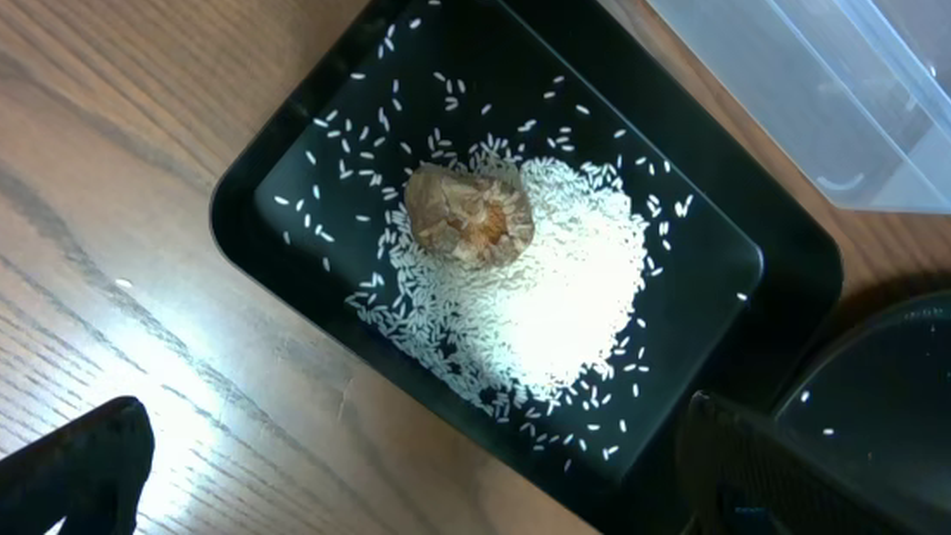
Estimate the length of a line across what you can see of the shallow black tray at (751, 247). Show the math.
Actual size ≈ 28.2 cm
Edge pixels: (327, 56), (771, 401)
Size in pixels = √((771 − 327)² + (401 − 56)²) = 562 px
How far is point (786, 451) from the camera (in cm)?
7.3
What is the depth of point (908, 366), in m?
0.34
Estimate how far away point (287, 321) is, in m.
0.26
